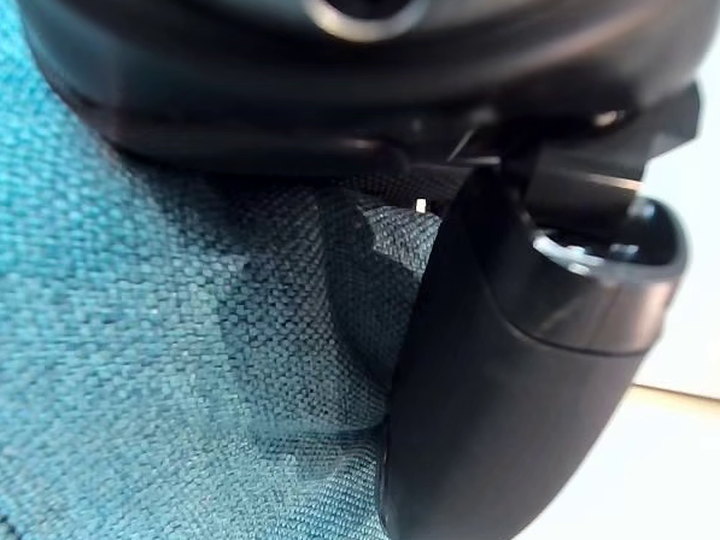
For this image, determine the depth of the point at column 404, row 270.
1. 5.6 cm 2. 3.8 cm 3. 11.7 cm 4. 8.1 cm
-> 4
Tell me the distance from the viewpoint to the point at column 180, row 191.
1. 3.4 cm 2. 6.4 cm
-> 2
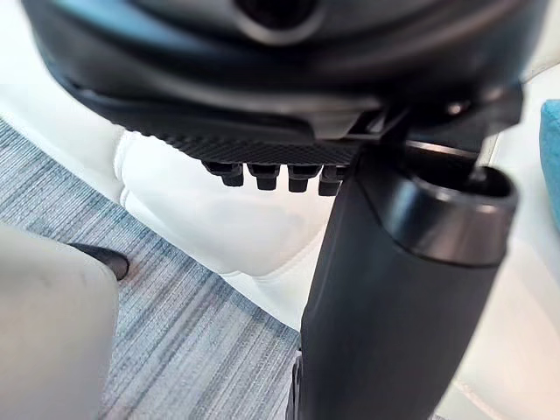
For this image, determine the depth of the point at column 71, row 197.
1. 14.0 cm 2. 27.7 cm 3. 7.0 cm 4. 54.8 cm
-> 4
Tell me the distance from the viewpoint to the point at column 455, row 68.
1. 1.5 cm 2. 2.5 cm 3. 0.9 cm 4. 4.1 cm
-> 4
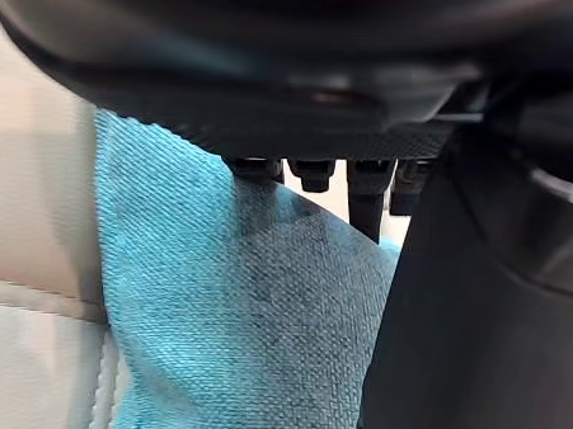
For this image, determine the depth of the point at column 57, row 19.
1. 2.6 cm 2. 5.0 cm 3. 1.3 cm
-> 2
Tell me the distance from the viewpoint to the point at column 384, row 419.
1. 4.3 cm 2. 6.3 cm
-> 2
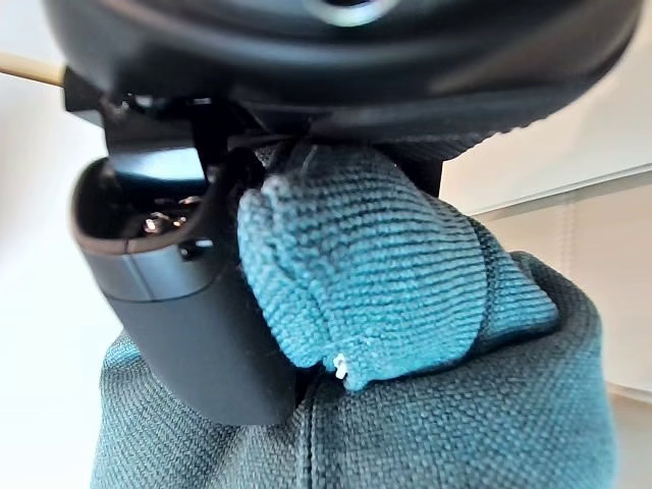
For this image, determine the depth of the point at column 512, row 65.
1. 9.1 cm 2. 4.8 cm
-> 2
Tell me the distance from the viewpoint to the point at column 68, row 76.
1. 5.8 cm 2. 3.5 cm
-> 1
